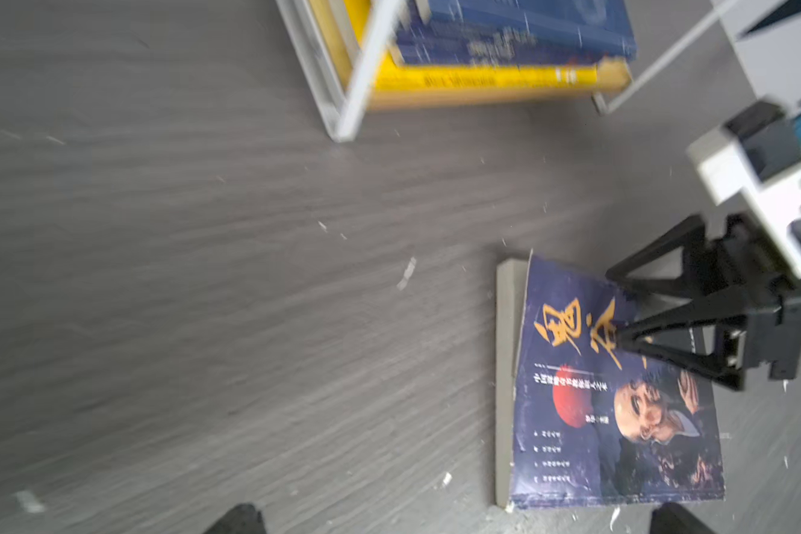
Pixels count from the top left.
The sideways and vertical offset from the gripper's axis to the navy book at [518, 8] is 4.2 cm to the right and 12.4 cm up.
The along-axis distance from the fingertips to the navy book at [518, 8] works out to 22.8 cm.
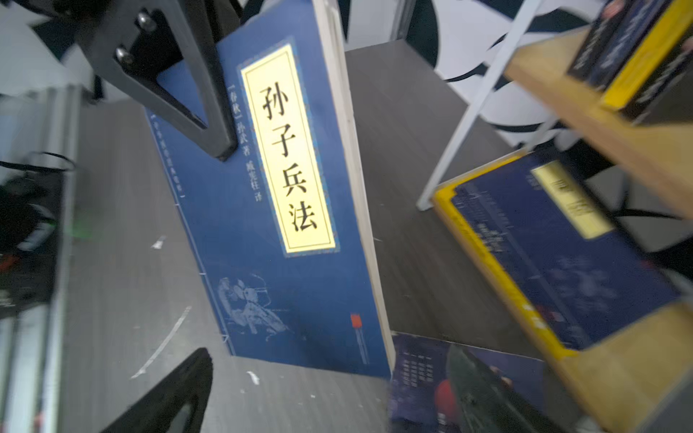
The sideways and vertical offset from the gripper's axis to the cover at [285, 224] is 2.5 cm to the left and 2.3 cm up.
The along-axis distance from the fingertips to the cover works out to 6.0 cm.
